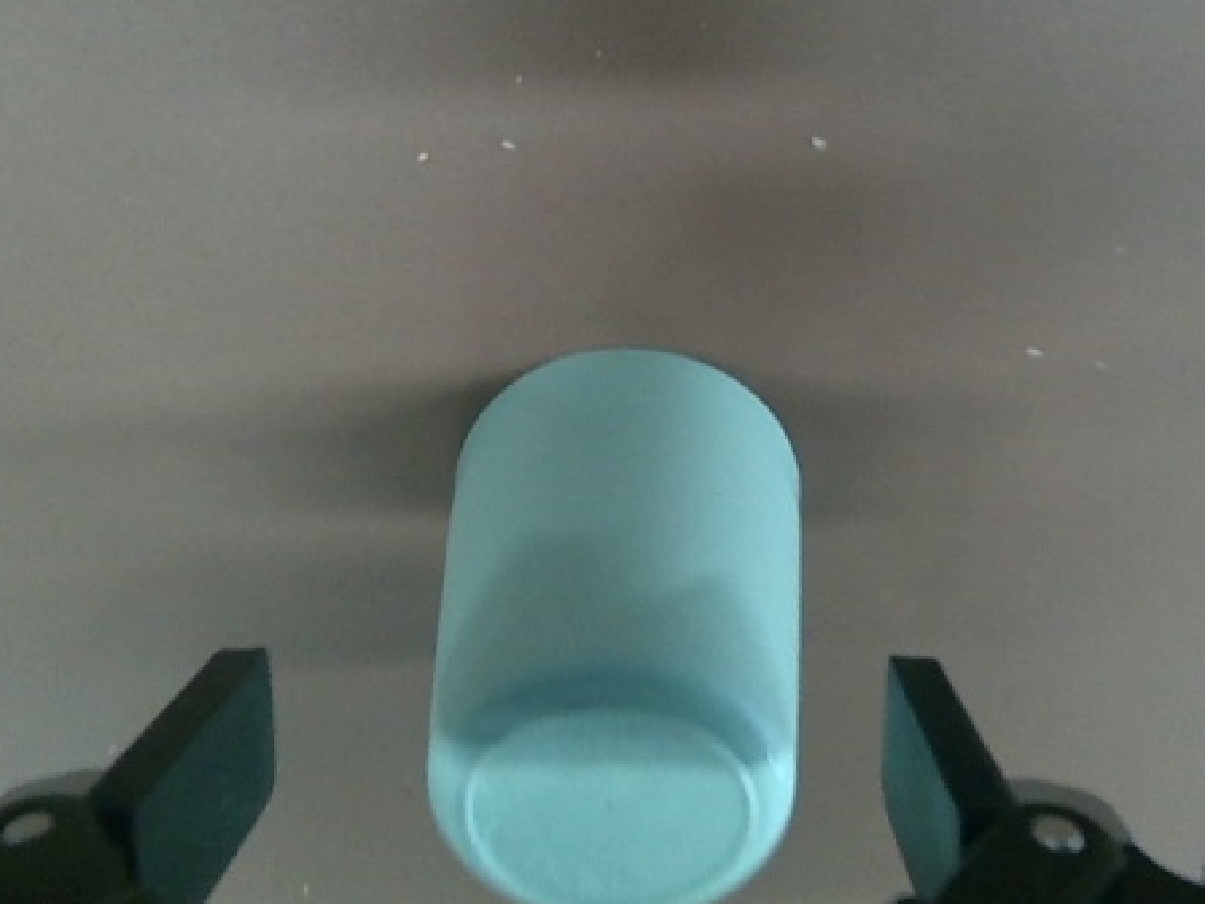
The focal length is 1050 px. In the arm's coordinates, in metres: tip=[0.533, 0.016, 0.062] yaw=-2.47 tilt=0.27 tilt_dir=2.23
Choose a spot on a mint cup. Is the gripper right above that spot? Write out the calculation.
Mint cup: at (622, 569)
Spot straight below the gripper: (589, 681)
Offset right in the picture ≈ 0.006 m
Offset up in the picture ≈ 0.014 m
Picture right, in the arm's axes = (cos(yaw), sin(yaw)) = (cos(-2.47), sin(-2.47)) = (-0.783, -0.622)
Picture up, in the arm's axes = (-sin(yaw), cos(yaw)) = (0.622, -0.783)
Move = offset right × picture right + offset up × picture up = 0.006 × (-0.783, -0.622) + 0.014 × (0.622, -0.783) = (0.004, -0.015) m
Goal = tip + move = (0.533, 0.016) + (0.004, -0.015) = (0.537, 0.001) m
Distance to move = √(0.004² + (-0.015)²) = 0.016 m
Lined up (within 0.02 m)? 0.016 < 0.02, so yes
